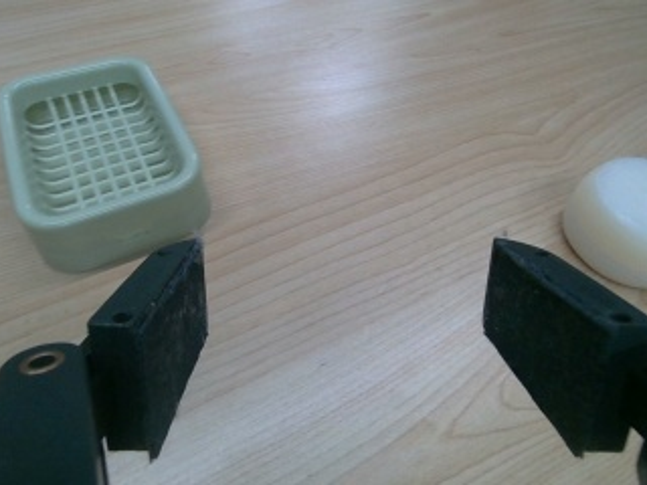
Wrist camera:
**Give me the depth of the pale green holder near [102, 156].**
23 cm or so.

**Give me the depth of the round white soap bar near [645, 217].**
20 cm or so.

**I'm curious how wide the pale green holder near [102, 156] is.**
Close to 8 cm.

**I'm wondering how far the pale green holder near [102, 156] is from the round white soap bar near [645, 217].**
27 cm or so.

